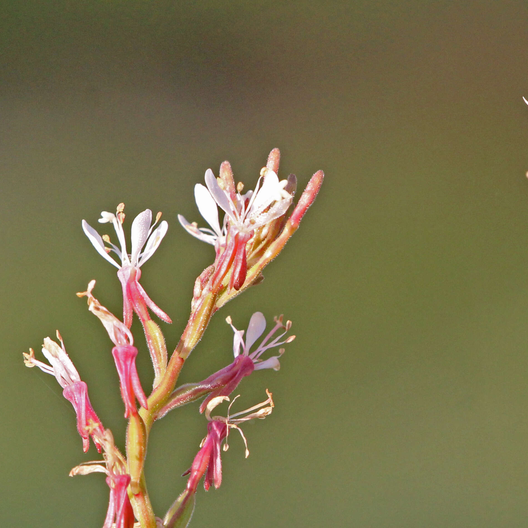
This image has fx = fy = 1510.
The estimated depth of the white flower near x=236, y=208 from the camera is 15 centimeters.
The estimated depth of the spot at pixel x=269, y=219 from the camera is 15 centimeters.
